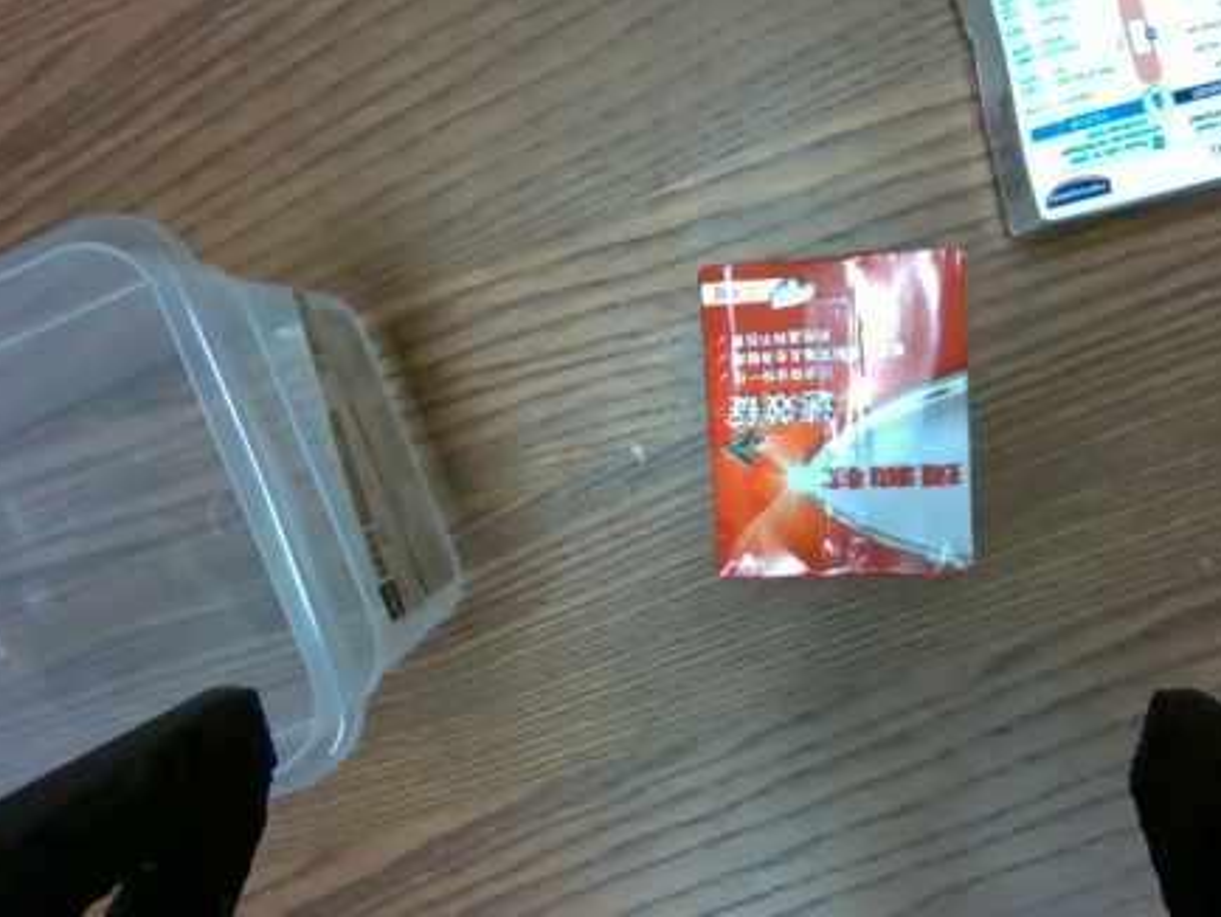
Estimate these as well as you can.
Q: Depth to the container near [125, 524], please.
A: 0.310 m
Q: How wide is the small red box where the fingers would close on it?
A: 0.068 m
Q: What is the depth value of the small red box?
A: 0.243 m
